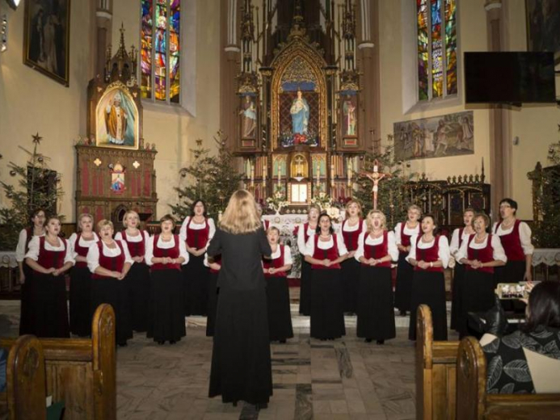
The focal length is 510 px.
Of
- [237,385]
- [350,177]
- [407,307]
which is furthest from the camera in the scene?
[350,177]

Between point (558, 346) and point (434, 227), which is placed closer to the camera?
point (558, 346)

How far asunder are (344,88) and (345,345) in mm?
12194

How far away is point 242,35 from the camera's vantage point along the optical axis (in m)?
17.7

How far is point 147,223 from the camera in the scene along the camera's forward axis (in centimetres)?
1308

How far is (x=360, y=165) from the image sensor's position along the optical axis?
17309 millimetres

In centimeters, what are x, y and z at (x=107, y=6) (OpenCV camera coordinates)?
(-510, -600, 1523)

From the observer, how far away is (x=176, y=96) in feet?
58.7

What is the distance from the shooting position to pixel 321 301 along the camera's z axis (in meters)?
6.44

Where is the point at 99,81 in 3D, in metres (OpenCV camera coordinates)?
(-4.94, -3.54, 14.16)

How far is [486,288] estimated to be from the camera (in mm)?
6108

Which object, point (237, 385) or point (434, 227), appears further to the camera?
point (434, 227)

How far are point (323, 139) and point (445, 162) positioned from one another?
160 inches

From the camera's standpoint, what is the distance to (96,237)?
21.5ft

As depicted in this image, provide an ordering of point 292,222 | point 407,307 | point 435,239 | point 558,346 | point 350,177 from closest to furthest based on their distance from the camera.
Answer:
point 558,346 < point 435,239 < point 407,307 < point 292,222 < point 350,177

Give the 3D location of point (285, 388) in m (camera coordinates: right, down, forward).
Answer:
(0.05, 1.65, 4.71)

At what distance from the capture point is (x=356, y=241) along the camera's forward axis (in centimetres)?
724

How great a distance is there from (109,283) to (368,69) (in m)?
13.9

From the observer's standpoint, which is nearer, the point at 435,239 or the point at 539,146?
the point at 435,239

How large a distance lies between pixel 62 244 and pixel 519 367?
17.0 ft

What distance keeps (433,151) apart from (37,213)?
12458mm

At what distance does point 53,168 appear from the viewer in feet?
43.1

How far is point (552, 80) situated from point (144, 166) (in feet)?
35.6
